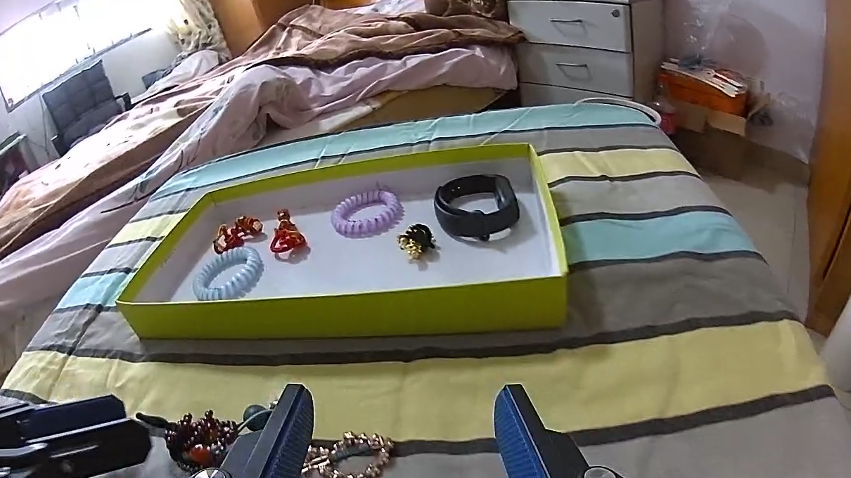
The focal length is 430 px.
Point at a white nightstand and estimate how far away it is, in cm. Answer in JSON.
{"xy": [589, 45], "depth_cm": 100.1}
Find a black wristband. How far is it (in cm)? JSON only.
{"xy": [460, 223], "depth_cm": 26.4}
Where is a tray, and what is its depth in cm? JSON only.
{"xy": [507, 289], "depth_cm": 19.0}
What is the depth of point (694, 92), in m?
1.019
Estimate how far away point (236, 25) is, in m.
2.201
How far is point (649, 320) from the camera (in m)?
0.191
